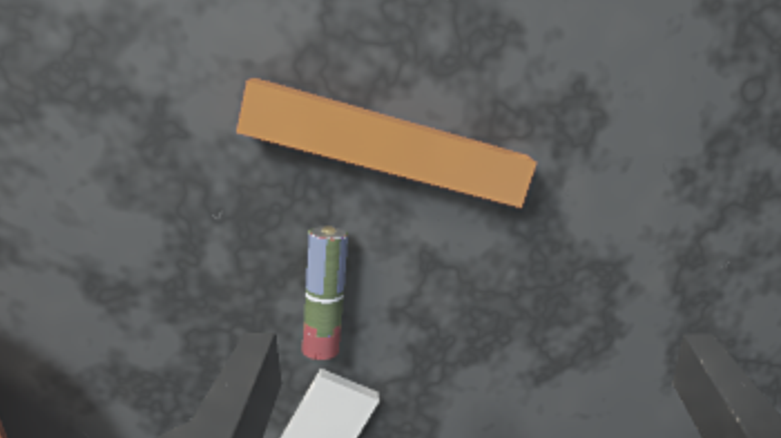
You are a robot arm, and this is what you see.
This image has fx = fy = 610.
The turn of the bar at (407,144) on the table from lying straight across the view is 15 degrees.
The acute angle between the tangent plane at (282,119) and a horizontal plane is 0 degrees.
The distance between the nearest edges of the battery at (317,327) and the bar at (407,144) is 1.1 inches.
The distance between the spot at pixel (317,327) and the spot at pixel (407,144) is 3.1 inches.
